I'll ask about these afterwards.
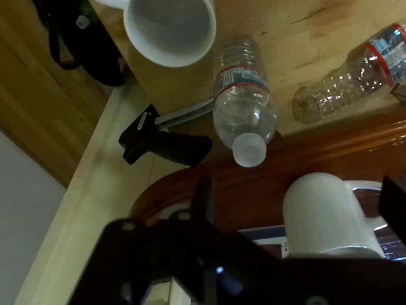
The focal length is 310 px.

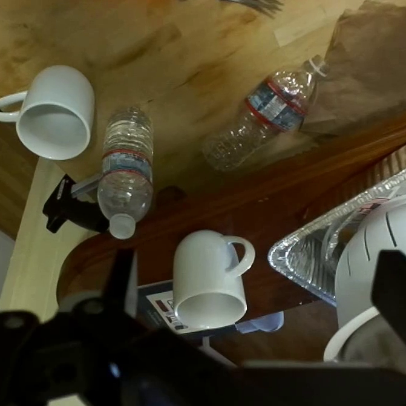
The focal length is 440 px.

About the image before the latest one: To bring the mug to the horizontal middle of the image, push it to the left.
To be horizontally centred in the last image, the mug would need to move right.
